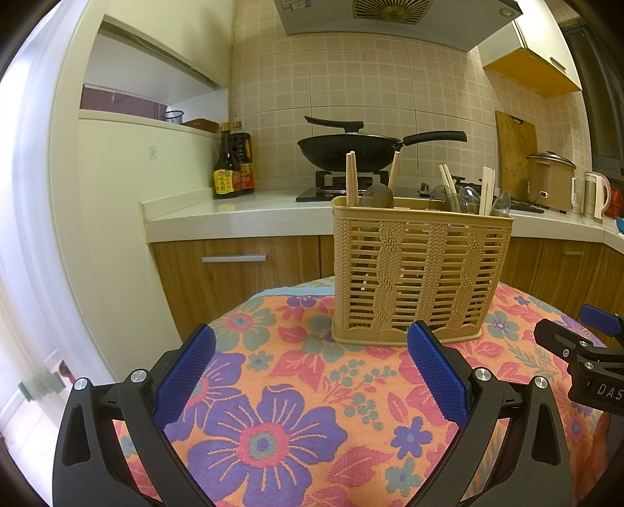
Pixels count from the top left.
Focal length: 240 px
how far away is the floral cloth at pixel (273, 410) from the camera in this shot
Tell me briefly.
17.1 cm from the camera.
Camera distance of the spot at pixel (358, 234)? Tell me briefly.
It's 20.3 cm away.
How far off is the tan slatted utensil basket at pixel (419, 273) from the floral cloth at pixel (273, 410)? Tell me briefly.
approx 17.7 cm
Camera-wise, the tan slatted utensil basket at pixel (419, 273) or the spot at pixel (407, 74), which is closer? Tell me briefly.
the tan slatted utensil basket at pixel (419, 273)
